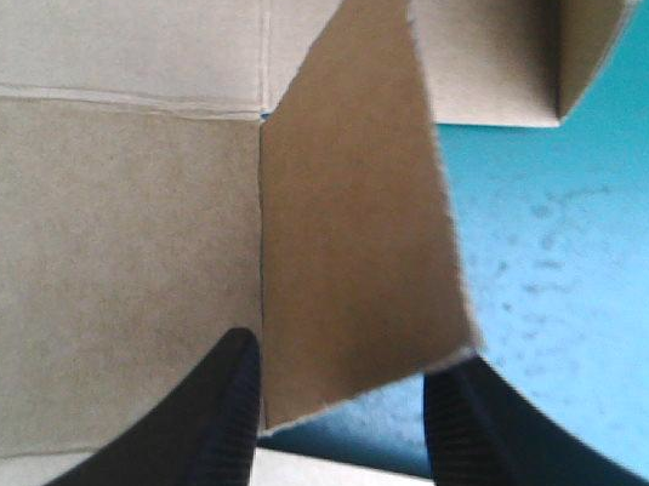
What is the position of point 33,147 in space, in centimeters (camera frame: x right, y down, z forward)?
(-8.3, -2.8, 17.3)

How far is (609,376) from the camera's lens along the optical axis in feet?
0.729

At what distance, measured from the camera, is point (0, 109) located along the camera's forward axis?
0.564 feet

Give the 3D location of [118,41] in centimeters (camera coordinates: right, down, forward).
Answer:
(-6.3, -6.1, 18.2)

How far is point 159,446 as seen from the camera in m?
0.080

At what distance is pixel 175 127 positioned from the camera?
0.602ft

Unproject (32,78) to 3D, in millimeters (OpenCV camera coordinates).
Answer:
(-85, -48, 175)

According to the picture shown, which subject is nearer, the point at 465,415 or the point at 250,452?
the point at 465,415

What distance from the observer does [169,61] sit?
185mm

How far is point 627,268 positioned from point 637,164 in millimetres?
40

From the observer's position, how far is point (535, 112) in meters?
0.217

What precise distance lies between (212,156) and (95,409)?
79 mm

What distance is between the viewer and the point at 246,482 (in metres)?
0.113

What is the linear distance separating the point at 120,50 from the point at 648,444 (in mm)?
232

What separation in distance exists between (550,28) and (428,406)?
165mm

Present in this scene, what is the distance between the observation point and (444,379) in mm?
103

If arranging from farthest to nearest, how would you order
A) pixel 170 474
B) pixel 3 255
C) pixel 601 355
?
pixel 601 355, pixel 3 255, pixel 170 474

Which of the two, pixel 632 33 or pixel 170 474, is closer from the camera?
pixel 170 474

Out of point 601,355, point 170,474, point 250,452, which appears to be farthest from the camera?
point 601,355

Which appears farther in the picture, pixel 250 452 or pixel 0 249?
pixel 0 249

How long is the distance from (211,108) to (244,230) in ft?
0.131

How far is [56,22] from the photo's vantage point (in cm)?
17.8

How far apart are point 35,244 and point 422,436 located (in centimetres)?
13.5
